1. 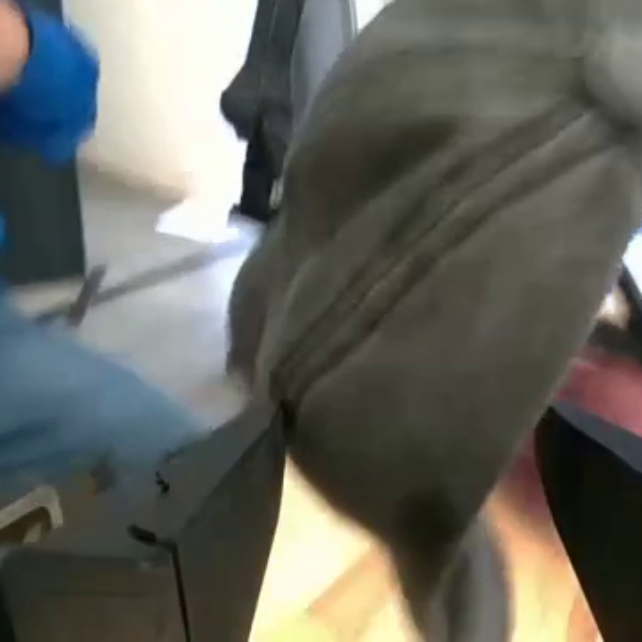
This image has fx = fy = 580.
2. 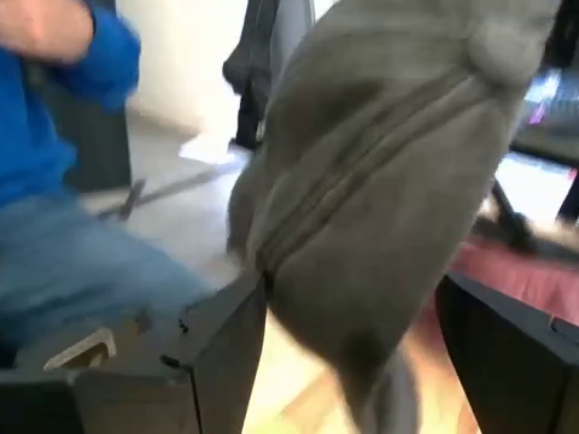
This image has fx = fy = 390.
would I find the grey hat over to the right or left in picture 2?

right

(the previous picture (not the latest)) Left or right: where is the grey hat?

right

